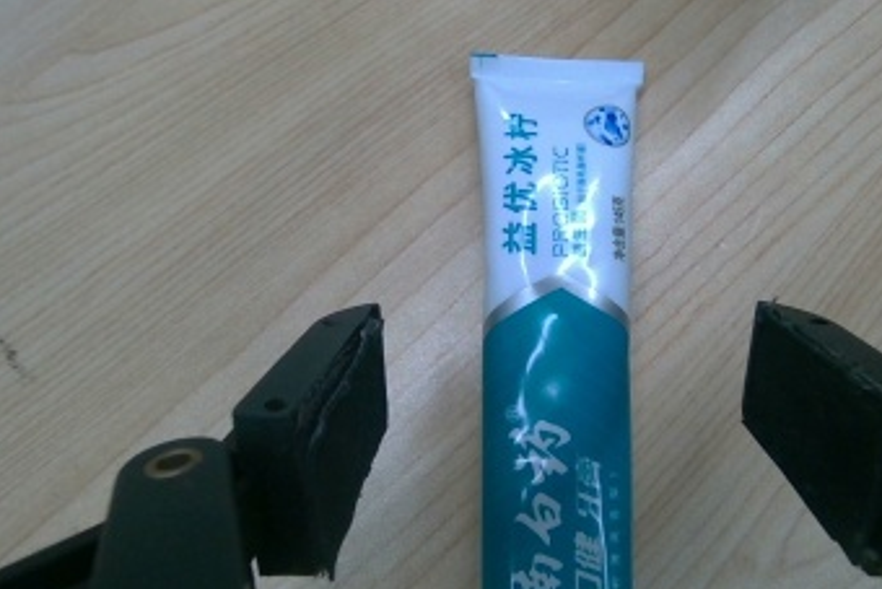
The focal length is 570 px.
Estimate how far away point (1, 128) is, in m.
0.161
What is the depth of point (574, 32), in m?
0.160
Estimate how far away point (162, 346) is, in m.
0.148
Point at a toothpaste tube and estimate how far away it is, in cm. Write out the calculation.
Position in the image: (553, 105)
Edges: (486, 337), (626, 337)
Apparent span = 626 - 486 = 140 px
Actual span ≈ 3.2 cm
Depth = focal length × actual span / apparent span = 570 × 3.2 / 140 = 13.0 cm
